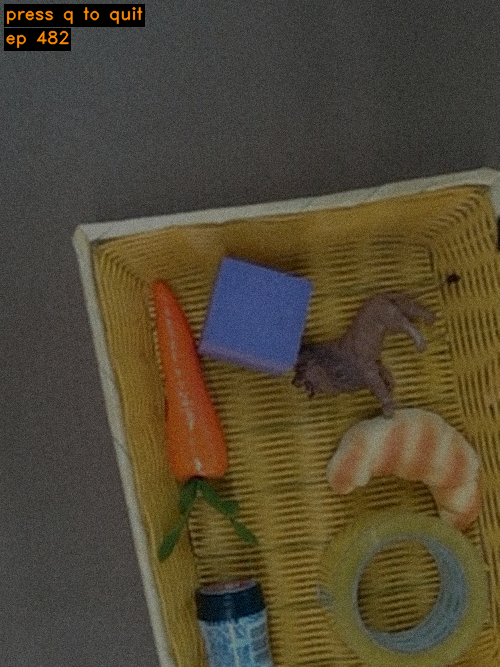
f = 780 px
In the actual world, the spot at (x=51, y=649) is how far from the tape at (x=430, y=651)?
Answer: 0.269 meters.
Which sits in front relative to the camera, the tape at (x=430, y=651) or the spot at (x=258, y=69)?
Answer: The tape at (x=430, y=651).
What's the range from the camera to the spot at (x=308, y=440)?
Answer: 0.568 meters.
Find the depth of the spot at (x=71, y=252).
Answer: 0.565 meters.
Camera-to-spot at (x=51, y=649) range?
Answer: 0.532 meters.
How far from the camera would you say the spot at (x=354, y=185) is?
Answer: 0.594 meters.
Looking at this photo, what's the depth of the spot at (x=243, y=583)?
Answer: 0.530 meters.
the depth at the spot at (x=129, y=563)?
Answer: 0.545 meters.
